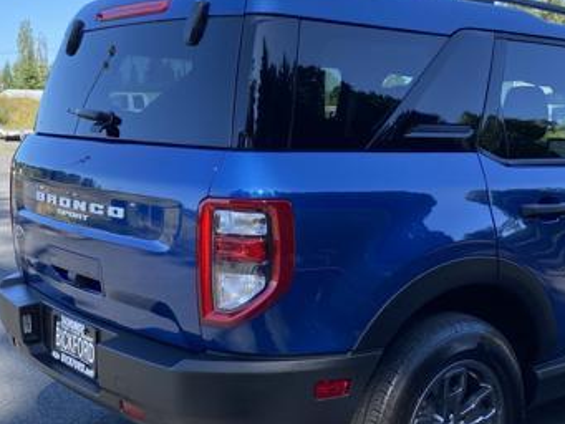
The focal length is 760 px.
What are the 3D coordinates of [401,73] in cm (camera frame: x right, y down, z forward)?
(41, -47, 259)

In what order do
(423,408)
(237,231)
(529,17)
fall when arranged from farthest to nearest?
(529,17) → (423,408) → (237,231)

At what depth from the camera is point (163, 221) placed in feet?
7.71

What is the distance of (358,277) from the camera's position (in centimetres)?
230

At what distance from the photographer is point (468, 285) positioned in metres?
2.61

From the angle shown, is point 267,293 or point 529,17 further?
point 529,17

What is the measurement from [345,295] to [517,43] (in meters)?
1.37

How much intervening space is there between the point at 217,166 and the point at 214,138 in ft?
0.42

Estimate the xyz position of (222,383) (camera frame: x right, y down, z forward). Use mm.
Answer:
(-170, 494, 2208)

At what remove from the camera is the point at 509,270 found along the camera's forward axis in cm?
269

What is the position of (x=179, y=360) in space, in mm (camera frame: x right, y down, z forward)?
(-302, 441, 2294)

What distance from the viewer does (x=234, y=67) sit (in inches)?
92.8

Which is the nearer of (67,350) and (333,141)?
(333,141)

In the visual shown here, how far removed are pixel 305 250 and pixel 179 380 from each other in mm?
528

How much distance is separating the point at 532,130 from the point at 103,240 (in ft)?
5.45

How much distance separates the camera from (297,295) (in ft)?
7.24

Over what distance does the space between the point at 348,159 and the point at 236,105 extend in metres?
0.38

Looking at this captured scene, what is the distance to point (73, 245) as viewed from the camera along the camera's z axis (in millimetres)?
2799

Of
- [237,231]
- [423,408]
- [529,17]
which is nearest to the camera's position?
[237,231]

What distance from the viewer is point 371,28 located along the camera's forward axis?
8.40 feet

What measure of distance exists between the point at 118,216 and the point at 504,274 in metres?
1.35

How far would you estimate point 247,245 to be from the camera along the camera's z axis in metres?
2.18

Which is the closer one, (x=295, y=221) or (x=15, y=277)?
(x=295, y=221)
